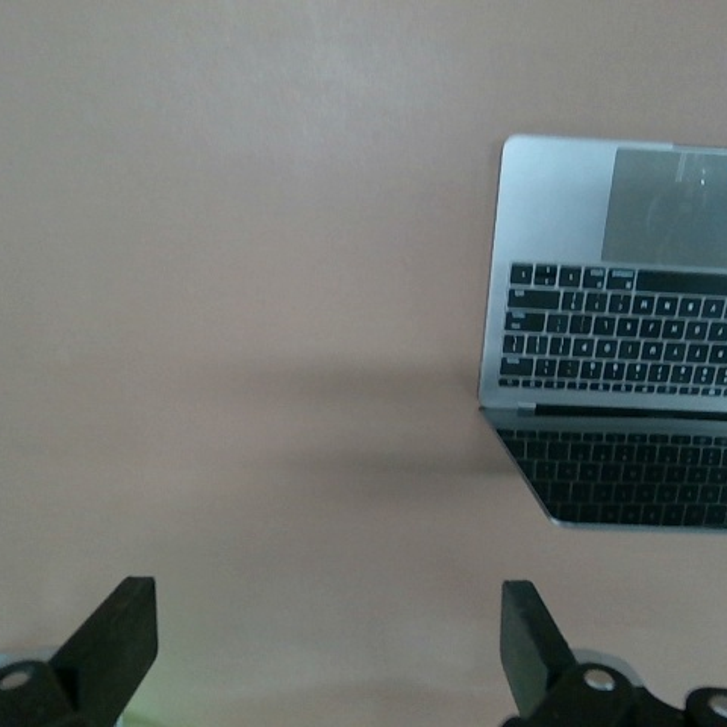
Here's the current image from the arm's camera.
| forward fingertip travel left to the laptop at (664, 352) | 31cm |
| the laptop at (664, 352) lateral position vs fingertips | Right: 25cm |
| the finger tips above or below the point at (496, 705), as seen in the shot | Above |
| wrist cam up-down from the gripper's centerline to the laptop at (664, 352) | Up: 5cm |
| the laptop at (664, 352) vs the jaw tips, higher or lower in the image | Higher |
